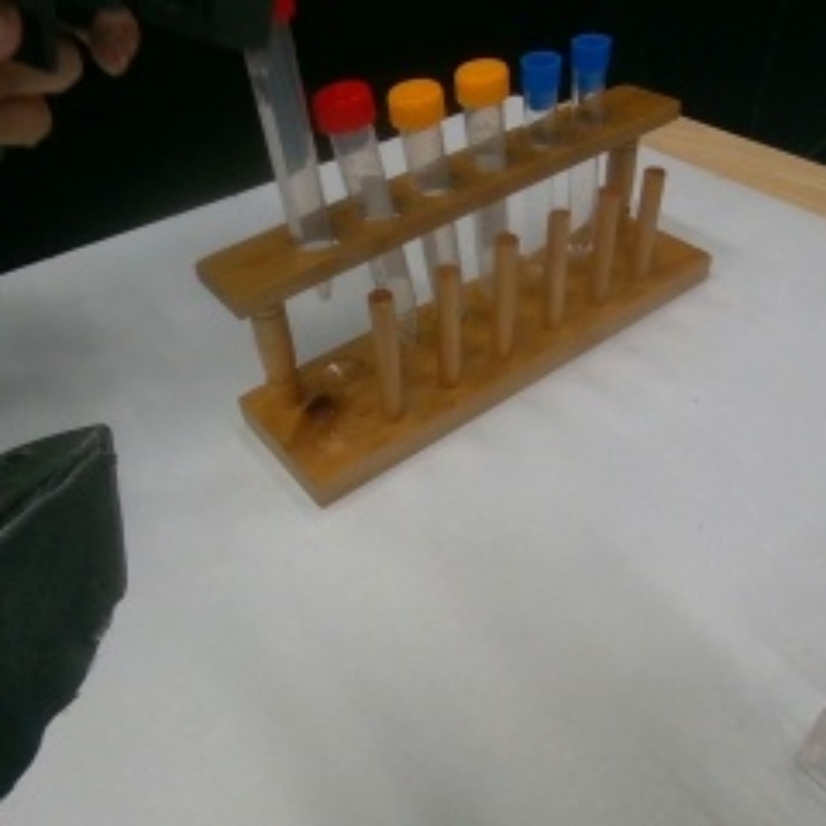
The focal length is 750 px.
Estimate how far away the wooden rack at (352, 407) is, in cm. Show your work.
Actual size ≈ 19.2 cm
Edge pixels: (267, 379), (655, 219)
Apparent size = √((655 - 267)² + (379 - 219)²) = 420 px
Depth = focal length · actual size / apparent size = 750 · 19.2 / 420 = 34.3 cm
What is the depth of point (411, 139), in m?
0.288
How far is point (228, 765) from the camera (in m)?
0.225
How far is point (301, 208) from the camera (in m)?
0.273
